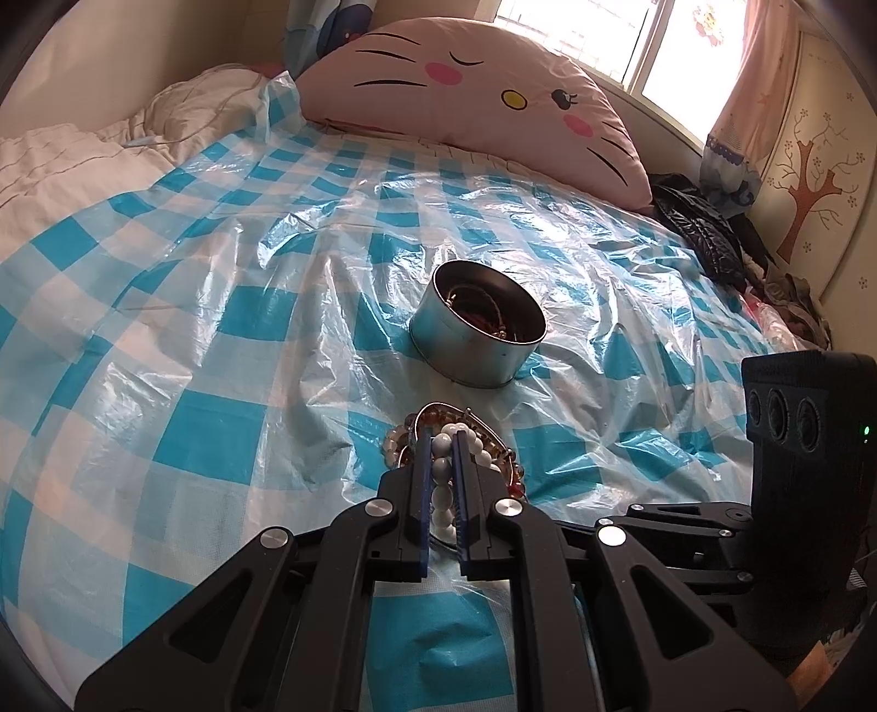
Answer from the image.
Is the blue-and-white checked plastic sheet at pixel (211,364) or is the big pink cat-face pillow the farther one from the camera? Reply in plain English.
It would be the big pink cat-face pillow.
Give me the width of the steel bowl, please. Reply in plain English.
Around 88 mm across.
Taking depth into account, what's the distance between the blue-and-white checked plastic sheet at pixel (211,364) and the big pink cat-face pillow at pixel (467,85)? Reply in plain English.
The distance is about 877 mm.
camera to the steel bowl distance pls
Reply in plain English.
226 mm or so.
